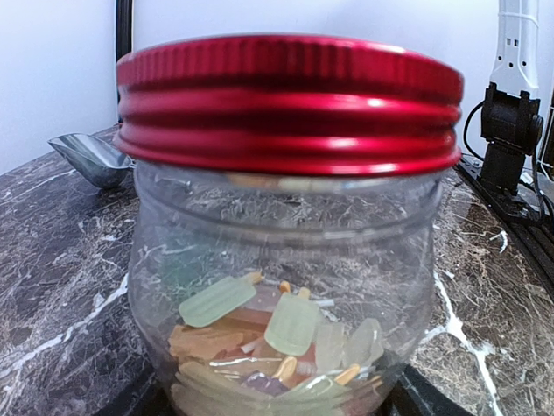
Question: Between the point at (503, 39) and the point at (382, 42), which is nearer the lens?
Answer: The point at (503, 39)

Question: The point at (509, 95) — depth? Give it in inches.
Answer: 11.1in

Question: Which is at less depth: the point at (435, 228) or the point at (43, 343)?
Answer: The point at (43, 343)

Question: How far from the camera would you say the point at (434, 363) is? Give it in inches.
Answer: 5.3in

